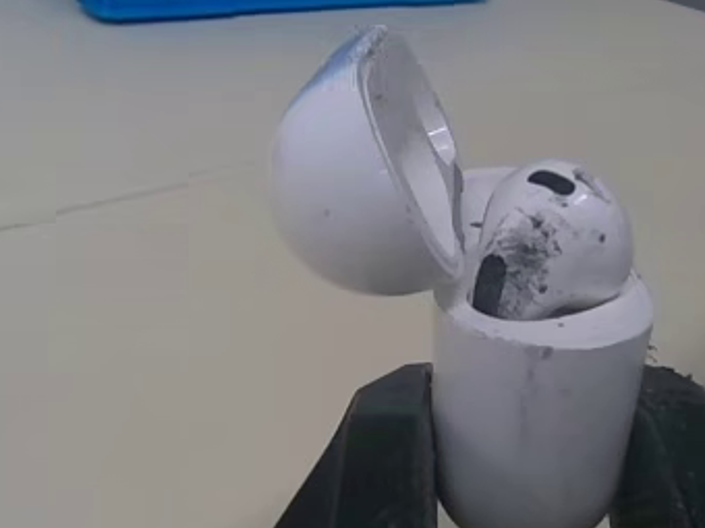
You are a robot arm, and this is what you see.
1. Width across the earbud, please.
Approx. 13 mm
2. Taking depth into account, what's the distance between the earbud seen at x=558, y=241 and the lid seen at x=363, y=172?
Approx. 18 mm
